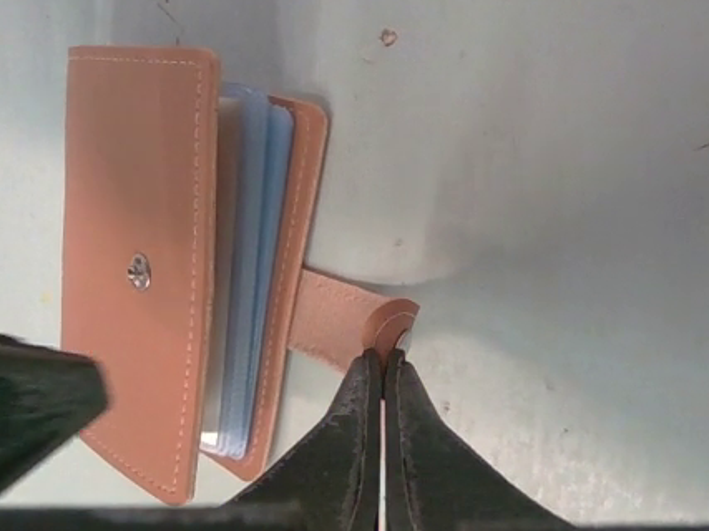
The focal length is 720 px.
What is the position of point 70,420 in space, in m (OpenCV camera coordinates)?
(-0.056, 0.031, 0.142)

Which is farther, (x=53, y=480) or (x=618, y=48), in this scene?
(x=53, y=480)

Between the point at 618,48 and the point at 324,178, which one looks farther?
the point at 324,178

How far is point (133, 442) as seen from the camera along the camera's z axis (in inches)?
7.25

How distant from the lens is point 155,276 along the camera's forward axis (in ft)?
0.569

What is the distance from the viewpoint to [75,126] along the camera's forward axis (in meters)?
0.196

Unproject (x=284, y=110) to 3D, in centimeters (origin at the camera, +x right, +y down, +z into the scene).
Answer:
(-1.7, -3.7, 17.7)

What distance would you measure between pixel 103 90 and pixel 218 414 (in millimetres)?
88

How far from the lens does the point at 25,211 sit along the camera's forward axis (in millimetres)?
246

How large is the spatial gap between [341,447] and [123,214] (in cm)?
10.8

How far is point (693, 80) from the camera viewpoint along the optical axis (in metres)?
0.133

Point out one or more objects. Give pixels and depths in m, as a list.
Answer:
- holder (138,264): 0.178 m

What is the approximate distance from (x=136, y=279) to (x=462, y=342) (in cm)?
8.1

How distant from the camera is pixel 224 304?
183 mm

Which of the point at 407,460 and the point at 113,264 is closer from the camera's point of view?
the point at 407,460

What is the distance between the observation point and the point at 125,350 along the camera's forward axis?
0.185 metres

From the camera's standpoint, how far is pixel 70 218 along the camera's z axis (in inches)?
7.89

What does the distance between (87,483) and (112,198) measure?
0.117m
